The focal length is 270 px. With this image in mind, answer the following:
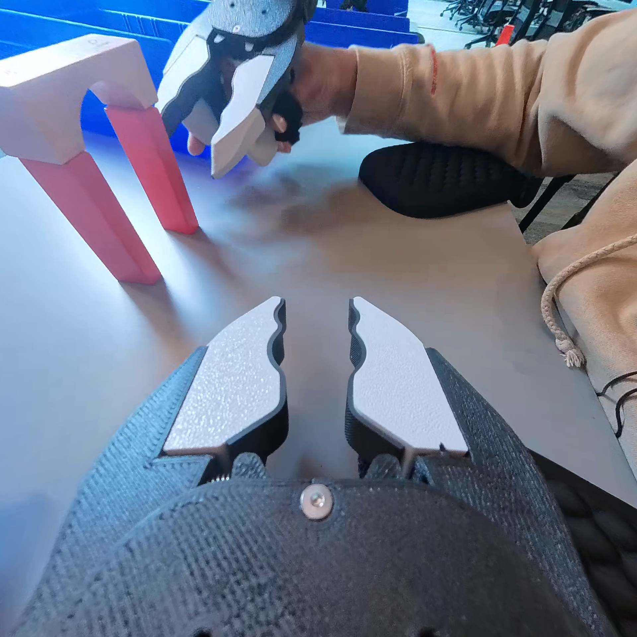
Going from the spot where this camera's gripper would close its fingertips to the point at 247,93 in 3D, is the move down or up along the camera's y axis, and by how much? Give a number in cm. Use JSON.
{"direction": "up", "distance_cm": 15.3}

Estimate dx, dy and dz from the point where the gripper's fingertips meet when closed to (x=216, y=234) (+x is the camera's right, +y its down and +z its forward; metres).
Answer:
(-0.092, -0.068, 0.099)

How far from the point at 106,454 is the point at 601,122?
409mm

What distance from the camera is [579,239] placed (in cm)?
18.7

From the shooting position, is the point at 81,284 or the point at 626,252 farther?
the point at 81,284

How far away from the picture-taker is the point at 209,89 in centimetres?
22.1

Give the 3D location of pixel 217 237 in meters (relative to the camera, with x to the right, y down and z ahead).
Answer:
(-0.091, -0.073, 0.242)

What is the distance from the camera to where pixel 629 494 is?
14.4cm

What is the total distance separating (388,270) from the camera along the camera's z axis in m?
0.232

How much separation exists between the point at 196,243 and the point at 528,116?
0.376 m

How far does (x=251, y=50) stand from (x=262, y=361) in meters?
0.244

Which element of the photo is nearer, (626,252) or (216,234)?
(626,252)

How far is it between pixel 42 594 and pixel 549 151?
1.474ft

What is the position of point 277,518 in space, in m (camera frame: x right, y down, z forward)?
(-0.007, 0.035, 0.047)

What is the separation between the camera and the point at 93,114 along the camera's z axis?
31.6cm

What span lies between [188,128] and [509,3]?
5698mm

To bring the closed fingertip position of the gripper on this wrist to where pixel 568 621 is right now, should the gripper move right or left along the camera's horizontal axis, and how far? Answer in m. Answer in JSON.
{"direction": "right", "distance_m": 0.036}

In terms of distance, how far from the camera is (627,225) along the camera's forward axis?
0.552ft

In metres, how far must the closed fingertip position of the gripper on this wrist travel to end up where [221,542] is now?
0.111

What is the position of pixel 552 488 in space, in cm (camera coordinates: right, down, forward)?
(11.1, 8.0, 12.6)

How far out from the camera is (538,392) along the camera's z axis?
0.175m

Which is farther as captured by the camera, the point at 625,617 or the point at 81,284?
the point at 81,284

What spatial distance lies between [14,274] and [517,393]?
1.212ft

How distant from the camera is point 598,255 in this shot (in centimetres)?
16.5

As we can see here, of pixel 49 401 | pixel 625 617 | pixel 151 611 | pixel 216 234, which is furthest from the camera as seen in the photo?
pixel 216 234

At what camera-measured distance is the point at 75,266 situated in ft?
0.691

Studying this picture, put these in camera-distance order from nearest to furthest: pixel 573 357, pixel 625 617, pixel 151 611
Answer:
pixel 151 611
pixel 625 617
pixel 573 357
